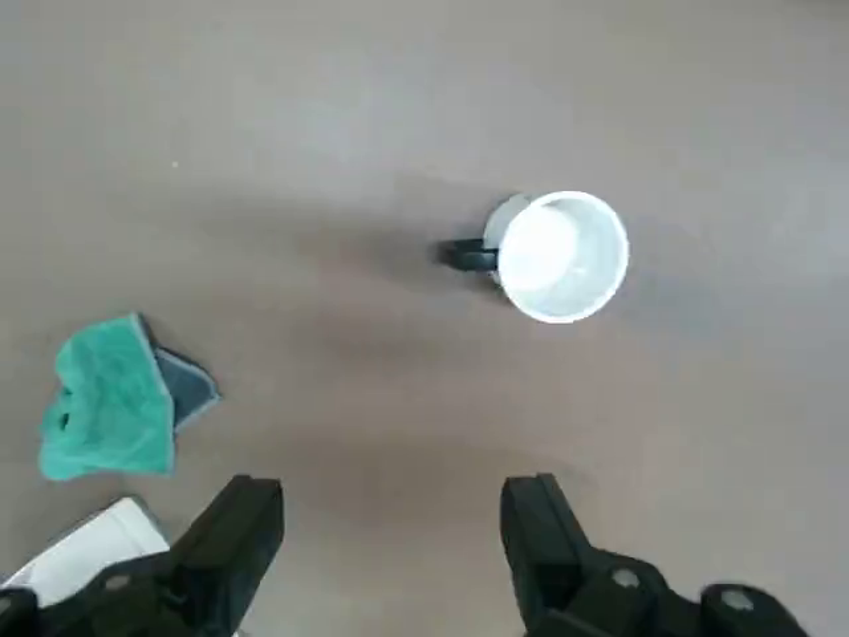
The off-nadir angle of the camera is 16 degrees.
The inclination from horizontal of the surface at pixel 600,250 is 85 degrees.
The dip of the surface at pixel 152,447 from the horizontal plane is 31 degrees.
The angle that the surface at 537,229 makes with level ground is 4 degrees.
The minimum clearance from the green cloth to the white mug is 25 centimeters.
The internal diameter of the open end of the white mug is 9 centimeters.
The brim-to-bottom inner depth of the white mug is 7 centimeters.
